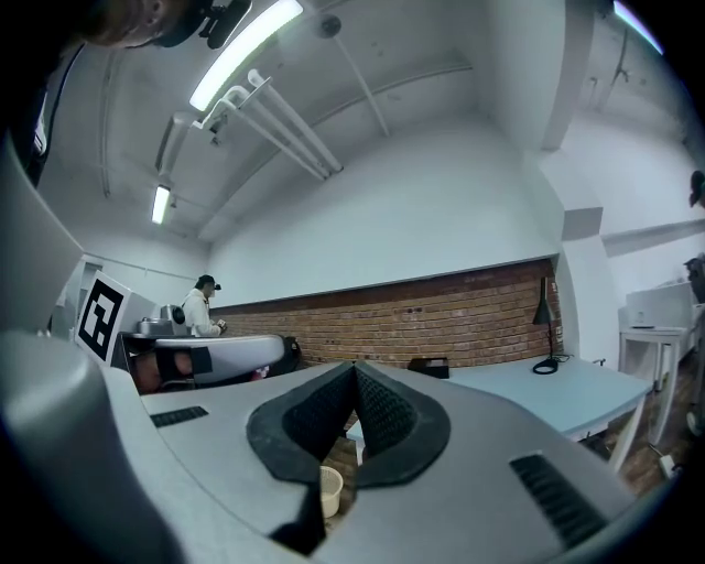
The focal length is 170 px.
In this photo, of the point at (x=380, y=423) and the point at (x=247, y=323), the one closer to the camera is the point at (x=380, y=423).
Relative to the camera, the point at (x=447, y=263) sits at a depth of 103.1 cm.
Seen from the camera, the point at (x=432, y=323) lies at a depth of 113.2 cm.
Checking the point at (x=248, y=362) against the point at (x=389, y=327), the one with less depth is the point at (x=248, y=362).
Going straight from the point at (x=248, y=362) to the point at (x=447, y=263) covers 117.7 cm.
Measured from the camera, the point at (x=316, y=136) is 129.7 cm away.
distance from the point at (x=247, y=323) to the point at (x=380, y=423) is roughly 282.4 cm
The point at (x=316, y=136) and the point at (x=389, y=327) sit about 189.9 cm from each other.
